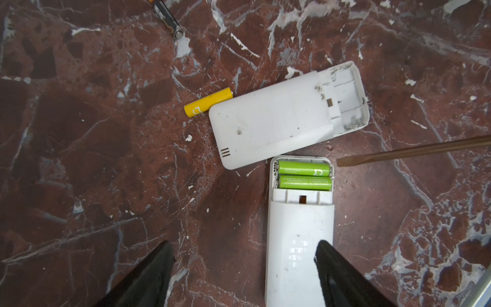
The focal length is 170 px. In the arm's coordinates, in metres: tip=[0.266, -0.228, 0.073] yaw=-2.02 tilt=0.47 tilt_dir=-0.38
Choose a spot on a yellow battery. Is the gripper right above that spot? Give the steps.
Yellow battery: pixel (209, 102)
Going straight down, the gripper lands at: (245, 212)
Offset right in the image: about -0.031 m
Offset up in the image: about 0.092 m
Image right, in the arm's axes = (cos(yaw), sin(yaw)) = (cos(-2.02), sin(-2.02)) = (-0.434, -0.901)
Image up, in the arm's axes = (-sin(yaw), cos(yaw)) = (0.901, -0.434)
Move = offset right * image right + offset up * image up = -0.031 * (-0.434, -0.901) + 0.092 * (0.901, -0.434) = (0.096, -0.012) m
Goal = tip + move = (0.266, -0.228) + (0.096, -0.012) = (0.362, -0.240) m
Length of the move = sqrt(0.096^2 + (-0.012)^2) = 0.097 m
Lined up (within 0.02 m)? 0.097 >= 0.02, so no
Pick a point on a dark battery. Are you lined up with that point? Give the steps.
Dark battery: pixel (169, 18)
Going straight down, the gripper lands at: (245, 212)
Offset right in the image: about -0.064 m
Offset up in the image: about 0.158 m
Image right, in the arm's axes = (cos(yaw), sin(yaw)) = (cos(-2.02), sin(-2.02)) = (-0.434, -0.901)
Image up, in the arm's axes = (-sin(yaw), cos(yaw)) = (0.901, -0.434)
Move = offset right * image right + offset up * image up = -0.064 * (-0.434, -0.901) + 0.158 * (0.901, -0.434) = (0.170, -0.011) m
Goal = tip + move = (0.266, -0.228) + (0.170, -0.011) = (0.436, -0.239) m
Length of the move = sqrt(0.170^2 + (-0.011)^2) = 0.170 m
Lined up (within 0.02 m)? 0.170 >= 0.02, so no
